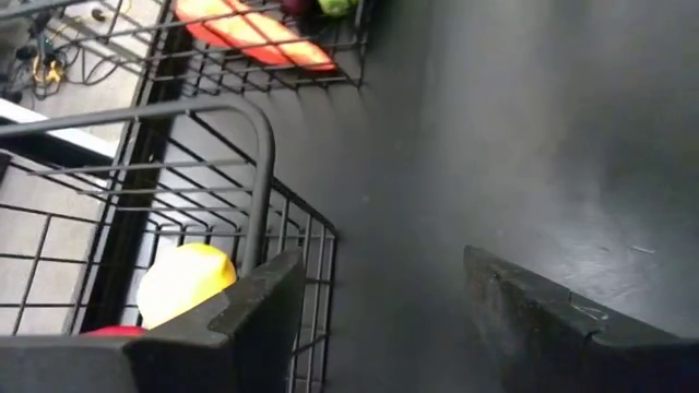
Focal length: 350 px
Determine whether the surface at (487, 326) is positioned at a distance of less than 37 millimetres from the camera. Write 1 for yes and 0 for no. 0
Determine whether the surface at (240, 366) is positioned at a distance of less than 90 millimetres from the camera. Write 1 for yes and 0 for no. 1
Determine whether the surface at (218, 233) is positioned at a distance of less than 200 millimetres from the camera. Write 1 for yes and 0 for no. 0
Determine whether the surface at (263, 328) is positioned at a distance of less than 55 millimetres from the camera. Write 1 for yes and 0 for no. 0
